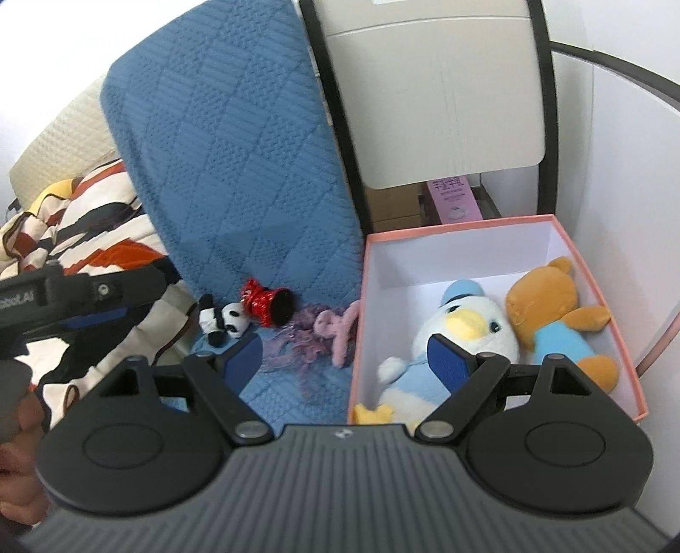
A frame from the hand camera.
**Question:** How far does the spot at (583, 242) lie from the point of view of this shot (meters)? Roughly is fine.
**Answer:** 0.48 meters.

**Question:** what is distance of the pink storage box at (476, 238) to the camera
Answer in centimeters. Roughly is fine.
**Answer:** Depth: 44 centimeters.

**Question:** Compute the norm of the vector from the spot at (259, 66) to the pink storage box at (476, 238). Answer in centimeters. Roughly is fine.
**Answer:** Around 37 centimeters.

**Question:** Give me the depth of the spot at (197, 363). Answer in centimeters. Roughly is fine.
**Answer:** About 8 centimeters.

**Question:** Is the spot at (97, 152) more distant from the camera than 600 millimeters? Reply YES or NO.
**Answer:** YES

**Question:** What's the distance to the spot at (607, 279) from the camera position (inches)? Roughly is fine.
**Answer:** The depth is 15 inches.

